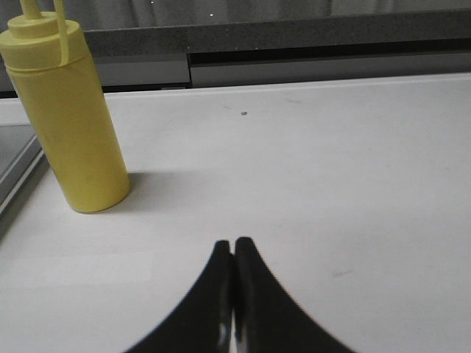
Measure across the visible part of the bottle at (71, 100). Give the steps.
Actual size ≈ 5.9 cm
Opposite edges: (29, 116), (101, 90)
Size in the image = sqrt((101 - 29)^2 + (116 - 90)^2) = 77 px
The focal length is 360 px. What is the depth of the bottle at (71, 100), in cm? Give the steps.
Distance = focal length * actual size / size in the image = 360 * 5.9 / 77 = 27.6 cm
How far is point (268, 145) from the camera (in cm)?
43.2
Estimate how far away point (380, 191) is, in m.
0.352
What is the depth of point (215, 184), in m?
0.378
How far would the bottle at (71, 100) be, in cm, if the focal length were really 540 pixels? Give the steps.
Distance = focal length * actual size / size in the image = 540 * 5.9 / 77 = 41.4 cm
